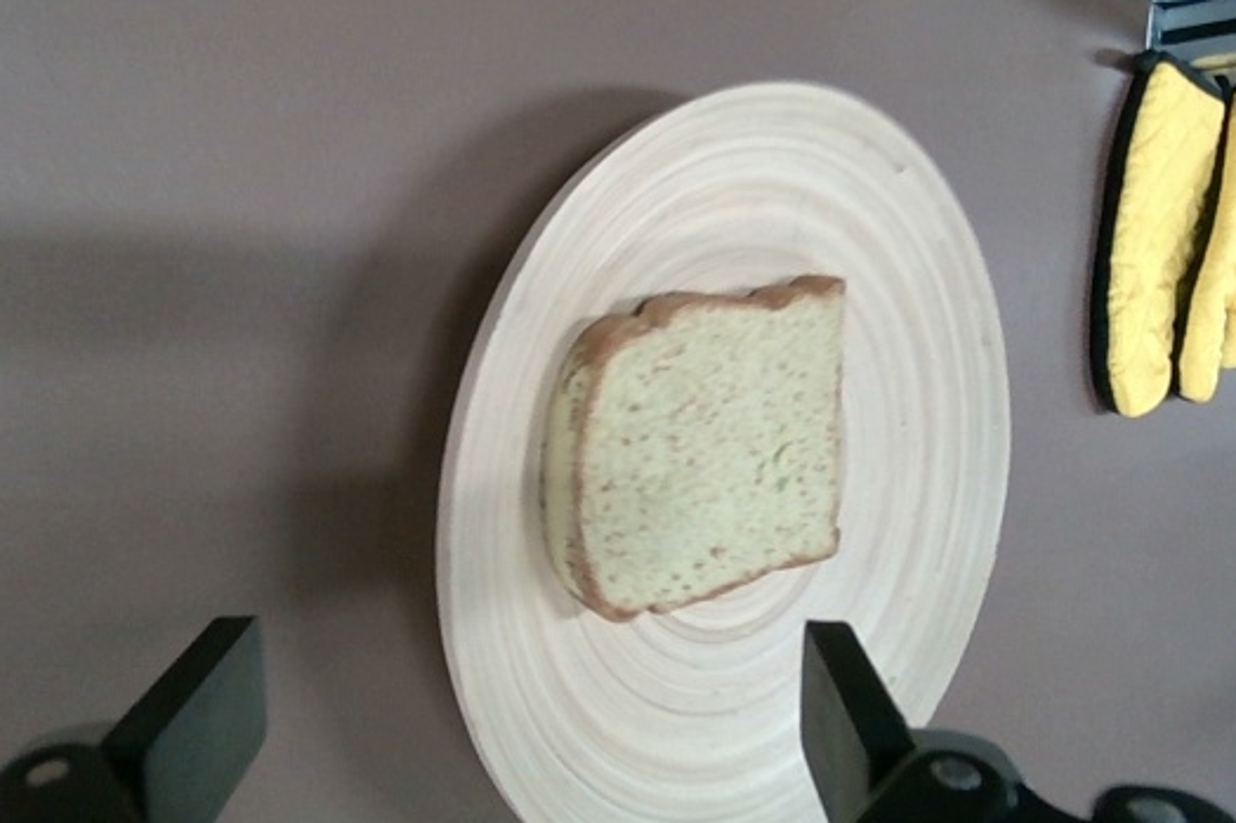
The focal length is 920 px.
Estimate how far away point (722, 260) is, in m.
0.348
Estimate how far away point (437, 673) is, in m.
0.306
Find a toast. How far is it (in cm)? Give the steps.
Location: (706, 442)
Edges: (680, 293), (716, 595)
Size in pixels = sqrt((716 - 680)^2 + (595 - 293)^2) = 304 px
Physical size ≈ 11.3 cm
Depth = focal length * physical size / size in pixels = 920 * 11.3 / 304 = 34.2 cm
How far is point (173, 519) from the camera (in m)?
0.252
